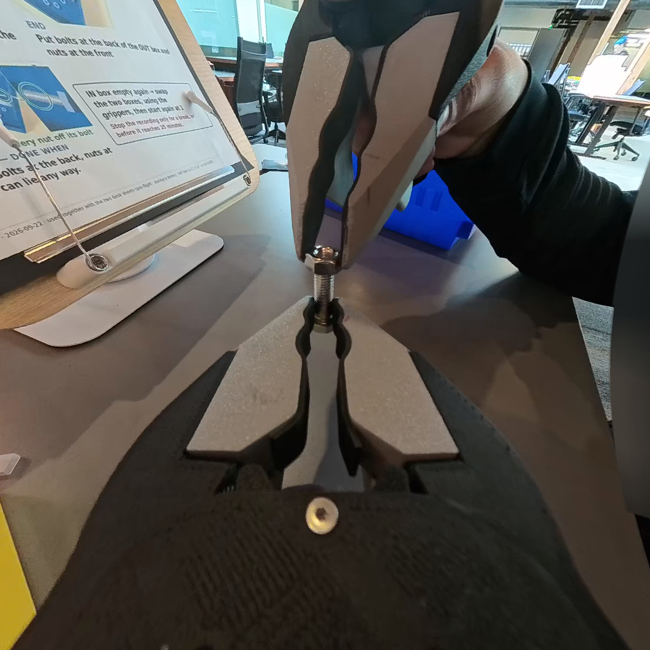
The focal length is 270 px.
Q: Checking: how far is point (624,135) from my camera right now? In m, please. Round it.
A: 4.30 m
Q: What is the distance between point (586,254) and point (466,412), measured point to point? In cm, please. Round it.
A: 33 cm
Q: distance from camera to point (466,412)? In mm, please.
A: 74 mm
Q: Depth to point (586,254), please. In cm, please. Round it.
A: 28 cm
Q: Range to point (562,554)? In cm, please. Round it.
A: 5 cm
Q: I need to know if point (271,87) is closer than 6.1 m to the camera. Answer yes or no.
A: yes
